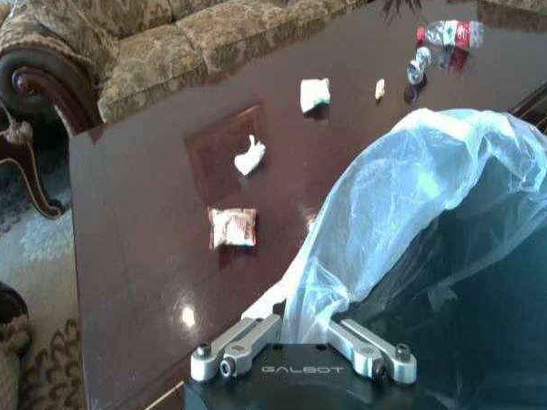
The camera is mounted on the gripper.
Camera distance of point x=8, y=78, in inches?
The depth is 48.0 inches.
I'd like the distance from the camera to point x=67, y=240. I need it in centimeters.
I'd estimate 149.2 centimeters.
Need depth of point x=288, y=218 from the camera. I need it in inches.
Roughly 27.0 inches from the viewpoint.
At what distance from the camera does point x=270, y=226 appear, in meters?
That's 0.677 meters.
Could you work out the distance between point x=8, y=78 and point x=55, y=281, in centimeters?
Roughly 67.2 centimeters in a straight line.
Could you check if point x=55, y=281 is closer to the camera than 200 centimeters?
yes
